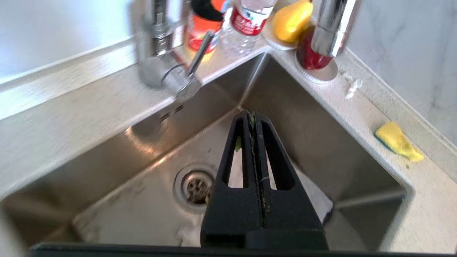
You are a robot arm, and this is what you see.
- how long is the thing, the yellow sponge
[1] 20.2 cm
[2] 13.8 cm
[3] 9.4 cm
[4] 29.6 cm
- 3
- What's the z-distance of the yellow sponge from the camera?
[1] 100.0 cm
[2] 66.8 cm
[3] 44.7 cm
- 3
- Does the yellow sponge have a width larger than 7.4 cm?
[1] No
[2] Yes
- 1
